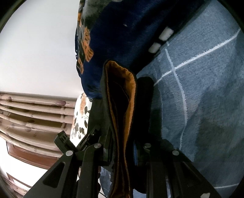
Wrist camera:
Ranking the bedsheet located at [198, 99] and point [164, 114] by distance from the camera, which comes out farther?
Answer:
Point [164, 114].
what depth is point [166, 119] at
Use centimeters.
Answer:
10.9 cm.
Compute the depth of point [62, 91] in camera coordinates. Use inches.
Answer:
38.4 in.
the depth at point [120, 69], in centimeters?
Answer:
10.9 cm.
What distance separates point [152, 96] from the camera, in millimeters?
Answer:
134 mm.
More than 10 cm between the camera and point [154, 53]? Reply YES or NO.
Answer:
YES.
